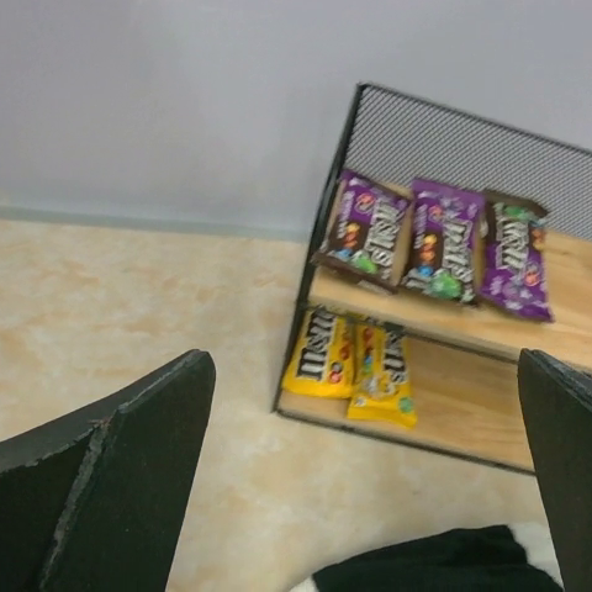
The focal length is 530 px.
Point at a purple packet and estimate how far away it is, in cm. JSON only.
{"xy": [449, 206], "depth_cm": 44.4}
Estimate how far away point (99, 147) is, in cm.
55.1
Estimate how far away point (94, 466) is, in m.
0.08
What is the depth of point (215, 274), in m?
0.58
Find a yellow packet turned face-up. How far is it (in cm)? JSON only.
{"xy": [318, 376], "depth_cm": 49.2}
